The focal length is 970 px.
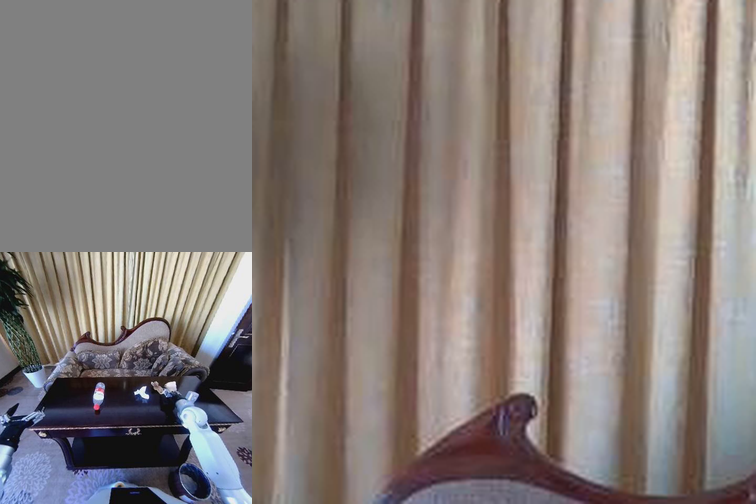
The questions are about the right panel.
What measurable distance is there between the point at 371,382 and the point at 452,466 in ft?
2.075

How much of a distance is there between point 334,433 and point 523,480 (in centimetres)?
76.1

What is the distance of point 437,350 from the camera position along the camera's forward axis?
2.379m

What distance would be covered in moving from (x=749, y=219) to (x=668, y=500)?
2.632 ft

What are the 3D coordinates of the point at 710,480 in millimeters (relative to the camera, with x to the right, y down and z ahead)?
(500, 554, 2308)

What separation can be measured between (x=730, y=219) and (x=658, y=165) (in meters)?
0.213

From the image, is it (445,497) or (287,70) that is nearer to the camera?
(445,497)

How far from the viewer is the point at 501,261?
238.5 cm

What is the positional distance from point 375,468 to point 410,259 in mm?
527

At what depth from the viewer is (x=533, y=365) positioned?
235.5 cm

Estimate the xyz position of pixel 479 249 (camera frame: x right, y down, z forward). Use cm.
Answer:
(-6.1, -0.1, 238.1)

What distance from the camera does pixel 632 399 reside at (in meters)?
2.342

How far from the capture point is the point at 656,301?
7.731 ft

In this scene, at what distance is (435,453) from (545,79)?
1004mm

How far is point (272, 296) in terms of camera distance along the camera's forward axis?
2.399 metres

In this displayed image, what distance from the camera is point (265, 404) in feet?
7.848

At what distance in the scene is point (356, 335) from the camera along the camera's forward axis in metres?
2.392

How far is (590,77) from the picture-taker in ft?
7.857

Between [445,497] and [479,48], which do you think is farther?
[479,48]

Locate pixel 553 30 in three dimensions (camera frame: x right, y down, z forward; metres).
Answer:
(0.115, -0.518, 2.404)

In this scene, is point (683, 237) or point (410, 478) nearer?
point (410, 478)
